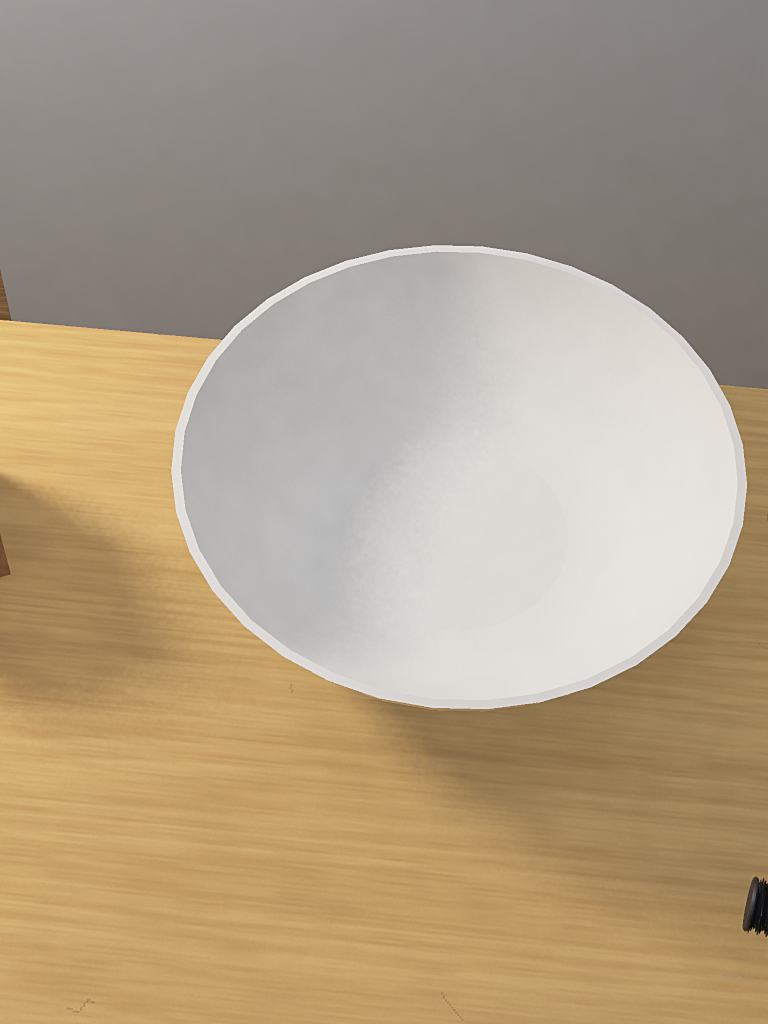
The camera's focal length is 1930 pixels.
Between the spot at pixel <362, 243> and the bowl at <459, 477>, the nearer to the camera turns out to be the bowl at <459, 477>.
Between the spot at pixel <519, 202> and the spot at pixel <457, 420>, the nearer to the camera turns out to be the spot at pixel <457, 420>.
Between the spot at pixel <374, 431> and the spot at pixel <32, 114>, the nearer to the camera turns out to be the spot at pixel <374, 431>.
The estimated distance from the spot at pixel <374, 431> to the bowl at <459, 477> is 4 centimeters.
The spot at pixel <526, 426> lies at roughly 68 centimeters from the camera.
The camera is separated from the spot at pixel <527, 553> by 65 centimeters.
